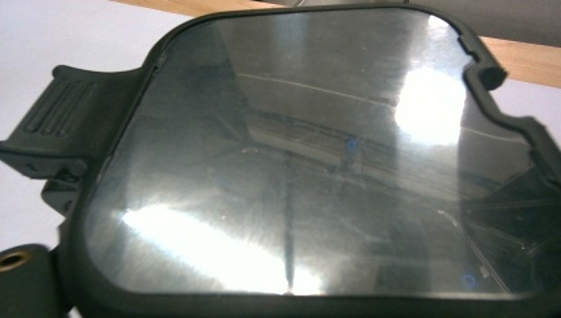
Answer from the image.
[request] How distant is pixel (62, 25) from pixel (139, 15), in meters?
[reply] ~0.070 m
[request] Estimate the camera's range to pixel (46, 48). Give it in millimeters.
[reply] Depth: 239 mm.
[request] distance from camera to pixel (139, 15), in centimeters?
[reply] I'd estimate 26.3 cm.
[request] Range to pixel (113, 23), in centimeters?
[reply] I'd say 25.7 cm.
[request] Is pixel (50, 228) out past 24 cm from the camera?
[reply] No.
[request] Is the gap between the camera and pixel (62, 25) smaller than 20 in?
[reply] Yes.
